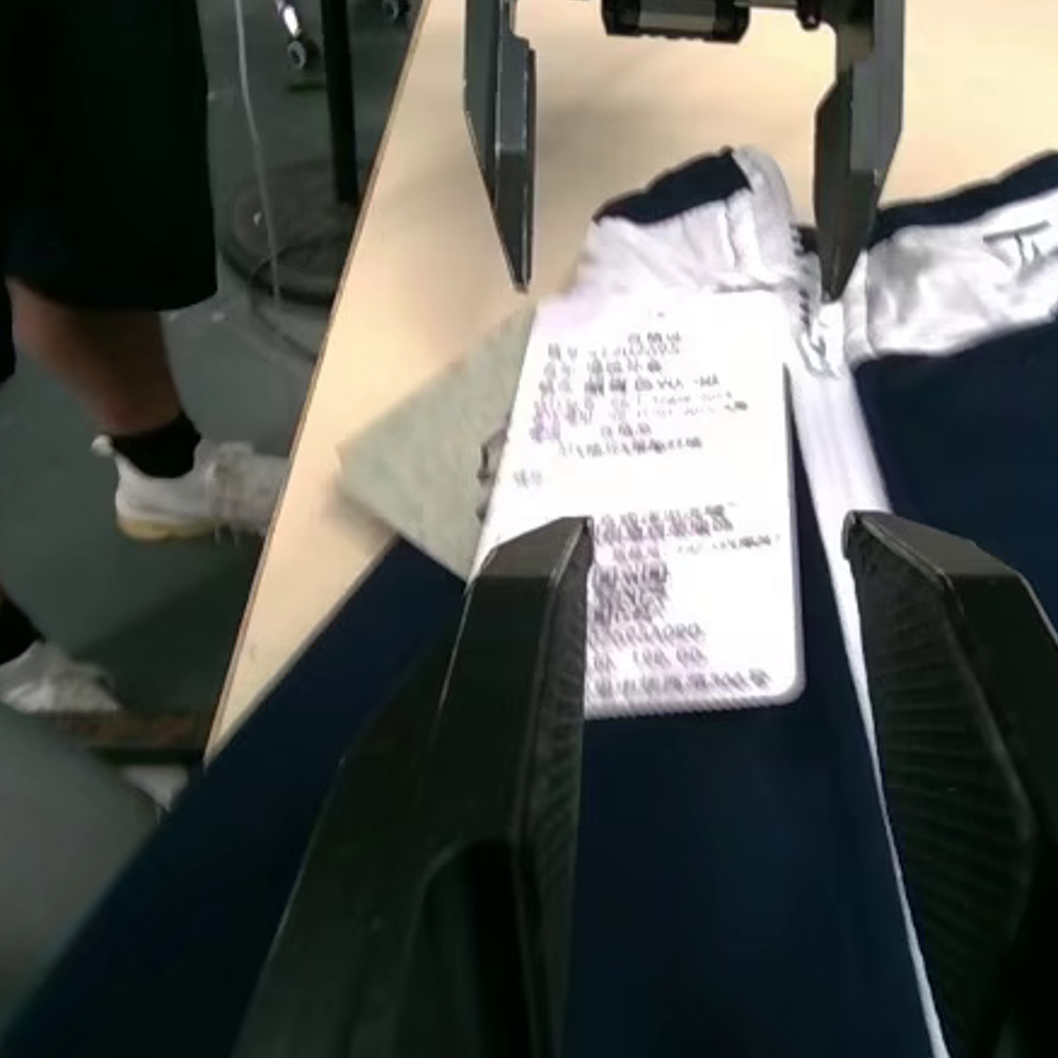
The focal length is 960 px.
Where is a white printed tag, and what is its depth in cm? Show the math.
Pixel: (650, 416)
Opposite edges: (489, 511), (790, 497)
Apparent size = sqrt((790 - 489)^2 + (511 - 497)^2) = 301 px
Physical size ≈ 5.9 cm
Distance = focal length * physical size / apparent size = 960 * 5.9 / 301 = 18.8 cm
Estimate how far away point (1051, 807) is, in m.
0.059
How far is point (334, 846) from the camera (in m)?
0.060
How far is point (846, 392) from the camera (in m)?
0.221
